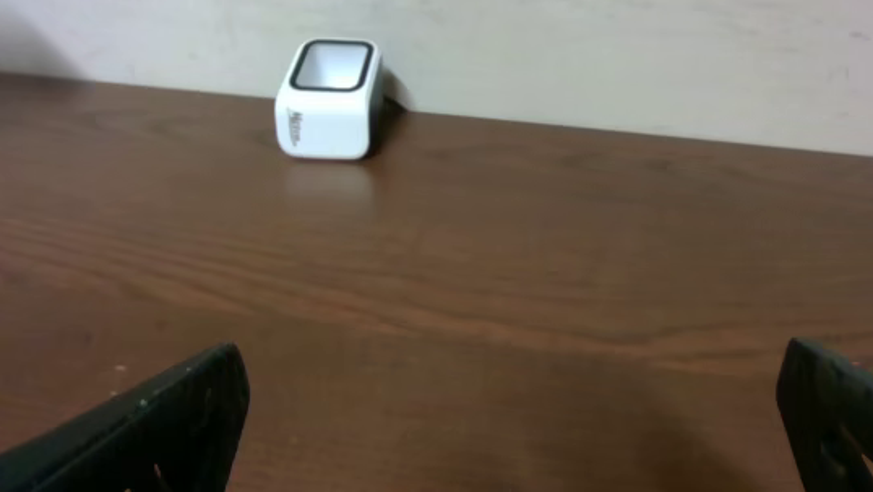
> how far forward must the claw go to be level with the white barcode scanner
15.9 inches
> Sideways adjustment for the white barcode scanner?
left: 6.5 inches
